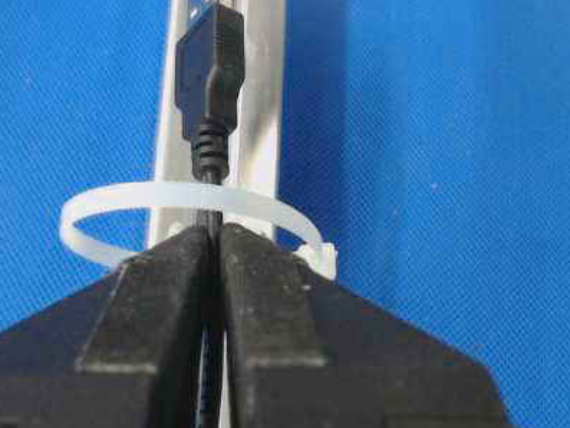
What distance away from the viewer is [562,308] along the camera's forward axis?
253 millimetres

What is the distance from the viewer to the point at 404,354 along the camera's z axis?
0.327 feet

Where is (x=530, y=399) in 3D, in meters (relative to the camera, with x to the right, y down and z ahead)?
(0.062, 0.047, 0.240)

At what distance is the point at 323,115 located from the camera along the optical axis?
265 mm

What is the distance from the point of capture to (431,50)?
0.280 meters

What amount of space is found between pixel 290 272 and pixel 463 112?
16.0cm

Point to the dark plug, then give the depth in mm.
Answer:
(210, 76), 153 mm

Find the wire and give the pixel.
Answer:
(211, 175)

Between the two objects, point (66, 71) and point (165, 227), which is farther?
point (66, 71)

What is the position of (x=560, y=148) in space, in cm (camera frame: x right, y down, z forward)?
(7.9, -1.9, 27.3)

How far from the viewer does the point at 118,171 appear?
248mm

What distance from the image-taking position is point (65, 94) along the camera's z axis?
0.835ft

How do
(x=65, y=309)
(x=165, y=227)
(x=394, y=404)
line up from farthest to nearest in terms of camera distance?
(x=165, y=227), (x=65, y=309), (x=394, y=404)

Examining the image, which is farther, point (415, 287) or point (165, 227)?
point (415, 287)

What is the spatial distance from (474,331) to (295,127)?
0.073 meters

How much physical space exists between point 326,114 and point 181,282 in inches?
5.78

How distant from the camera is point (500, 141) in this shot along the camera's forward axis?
0.271 meters

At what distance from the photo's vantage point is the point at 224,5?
0.527 ft

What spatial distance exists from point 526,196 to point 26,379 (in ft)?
0.648
